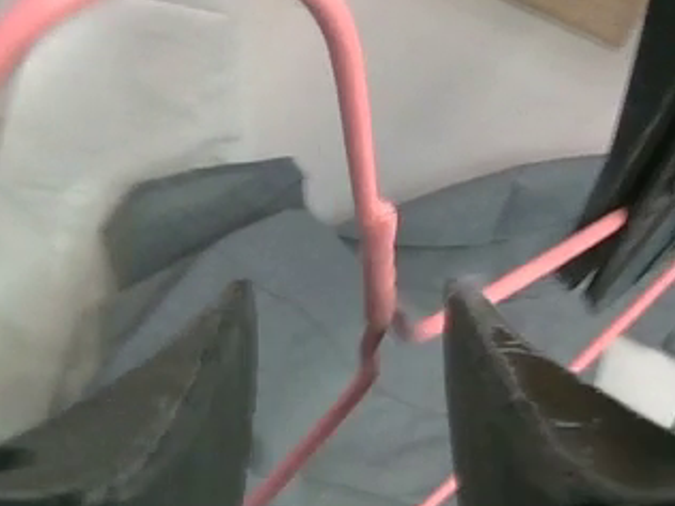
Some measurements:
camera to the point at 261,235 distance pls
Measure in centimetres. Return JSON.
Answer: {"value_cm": 41.1}
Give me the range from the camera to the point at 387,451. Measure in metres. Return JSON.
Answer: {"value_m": 0.389}
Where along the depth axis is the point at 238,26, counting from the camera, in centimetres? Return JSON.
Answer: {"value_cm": 45.9}
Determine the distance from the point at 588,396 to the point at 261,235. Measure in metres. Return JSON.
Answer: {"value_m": 0.326}
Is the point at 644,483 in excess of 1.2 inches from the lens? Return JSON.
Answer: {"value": true}
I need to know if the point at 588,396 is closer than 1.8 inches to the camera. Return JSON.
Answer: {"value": false}
